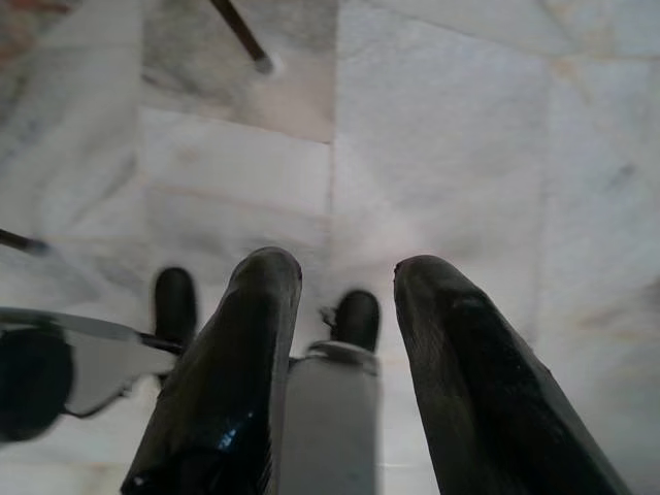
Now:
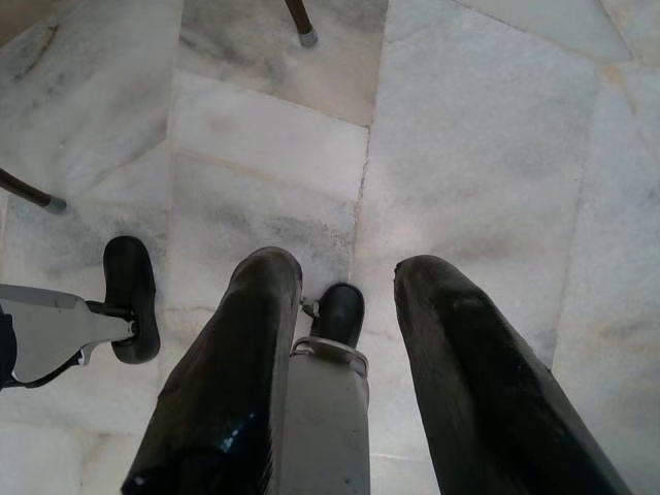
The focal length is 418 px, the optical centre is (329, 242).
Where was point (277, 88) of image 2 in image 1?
[239, 114]
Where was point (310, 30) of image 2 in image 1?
[264, 56]
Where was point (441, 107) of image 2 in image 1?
[399, 117]
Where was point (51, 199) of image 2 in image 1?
[28, 242]
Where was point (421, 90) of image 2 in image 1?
[378, 102]
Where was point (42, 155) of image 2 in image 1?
[20, 201]
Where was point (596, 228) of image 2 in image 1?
[564, 219]
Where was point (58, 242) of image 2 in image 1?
[42, 284]
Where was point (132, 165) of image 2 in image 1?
[107, 202]
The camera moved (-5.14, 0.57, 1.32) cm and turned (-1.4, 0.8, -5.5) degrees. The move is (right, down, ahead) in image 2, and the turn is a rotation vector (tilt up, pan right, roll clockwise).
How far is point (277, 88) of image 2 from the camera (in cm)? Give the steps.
In image 1: (239, 114)
Lens distortion: small
Corrected for the turn = (239, 114) rotated by (1.4, -0.8, 5.5) degrees = (245, 94)
Parallax in x = 245 - 277 = -32 px
Pixels from centre = 245 - 329 = -84 px
Depth = (focal length · move right - pixels from centre · move ahead) / parallax = (418 · (-5.14) - (-84) · 1.32) / (-32) = (-2148.52 - (-110.88)) / (-32) = -2037.64 / (-32) = 63.7 cm
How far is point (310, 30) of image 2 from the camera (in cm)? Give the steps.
In image 1: (264, 56)
Lens distortion: small
Corrected for the turn = (264, 56) rotated by (1.4, -0.8, 5.5) degrees = (276, 37)
Parallax in x = 276 - 310 = -34 px
Pixels from centre = 276 - 329 = -53 px
Depth = (focal length · move right - pixels from centre · move ahead) / parallax = (418 · (-5.14) - (-53) · 1.32) / (-34) = (-2148.52 - (-69.96)) / (-34) = -2078.56 / (-34) = 61.1 cm
